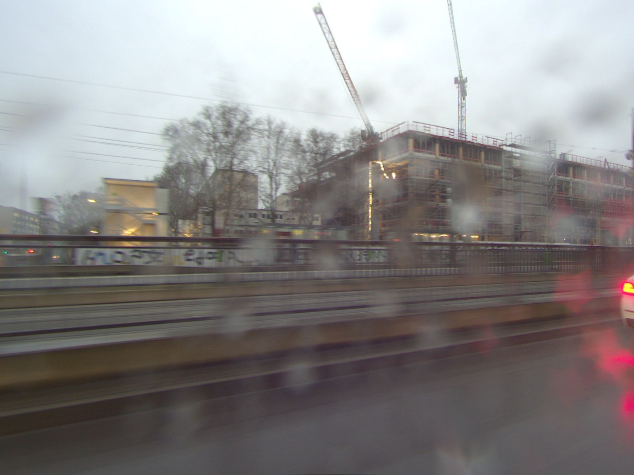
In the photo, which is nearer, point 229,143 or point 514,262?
point 514,262

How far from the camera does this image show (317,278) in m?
13.4

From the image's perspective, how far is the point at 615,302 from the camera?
519cm

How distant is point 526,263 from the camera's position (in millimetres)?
7082

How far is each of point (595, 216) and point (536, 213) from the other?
6161 cm

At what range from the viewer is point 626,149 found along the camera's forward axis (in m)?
23.0

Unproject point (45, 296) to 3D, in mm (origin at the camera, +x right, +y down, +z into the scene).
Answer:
(-5698, 1194, 8510)

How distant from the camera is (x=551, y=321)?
6.78 metres

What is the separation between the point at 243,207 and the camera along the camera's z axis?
229 ft

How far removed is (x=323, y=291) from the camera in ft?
37.4

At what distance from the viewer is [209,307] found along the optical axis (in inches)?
392

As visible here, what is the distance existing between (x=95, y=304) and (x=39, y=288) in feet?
7.60

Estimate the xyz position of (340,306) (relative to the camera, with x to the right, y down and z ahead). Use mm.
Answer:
(703, 1982, 11651)

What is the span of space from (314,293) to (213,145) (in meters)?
5.22

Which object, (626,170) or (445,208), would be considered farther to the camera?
(445,208)

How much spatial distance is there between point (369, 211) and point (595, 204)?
177 feet

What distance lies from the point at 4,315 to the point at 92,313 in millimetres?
1481

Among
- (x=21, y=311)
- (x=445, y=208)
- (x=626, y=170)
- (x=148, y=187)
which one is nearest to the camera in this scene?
(x=21, y=311)

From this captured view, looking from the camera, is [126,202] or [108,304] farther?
[126,202]

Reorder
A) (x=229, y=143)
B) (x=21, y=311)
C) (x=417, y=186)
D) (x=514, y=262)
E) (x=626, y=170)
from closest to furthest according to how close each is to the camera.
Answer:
1. (x=514, y=262)
2. (x=21, y=311)
3. (x=229, y=143)
4. (x=626, y=170)
5. (x=417, y=186)

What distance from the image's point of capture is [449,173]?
16.1 meters

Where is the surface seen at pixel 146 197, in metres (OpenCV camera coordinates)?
(-18.54, -4.21, 43.44)

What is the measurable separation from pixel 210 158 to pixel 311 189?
67.6 ft
